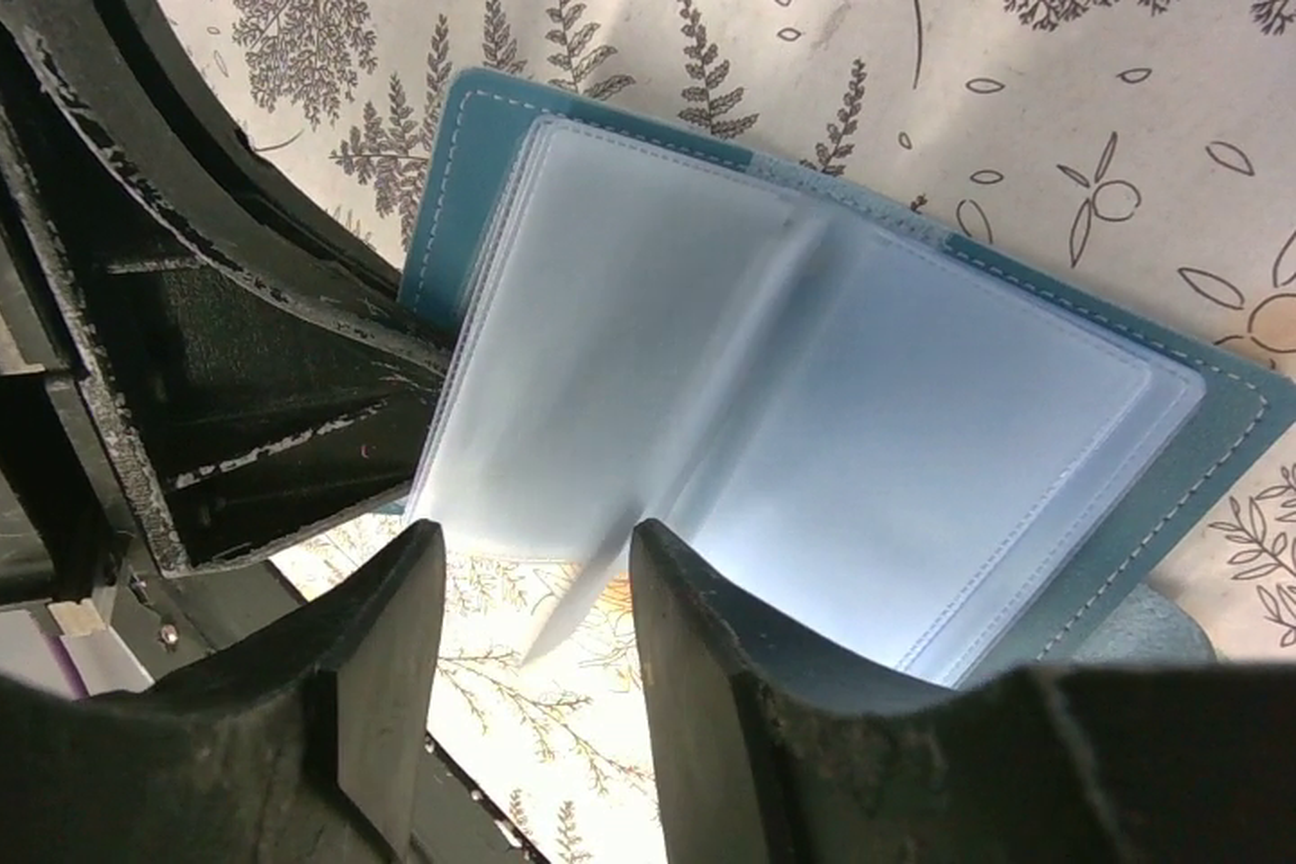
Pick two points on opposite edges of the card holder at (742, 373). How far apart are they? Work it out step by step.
Actual size ≈ 12.2 cm
Edge pixels: (464, 318), (1103, 513)
Apparent size = √((1103 - 464)² + (513 - 318)²) = 668 px
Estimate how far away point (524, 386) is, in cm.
15.1
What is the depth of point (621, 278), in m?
0.143
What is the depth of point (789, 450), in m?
0.162
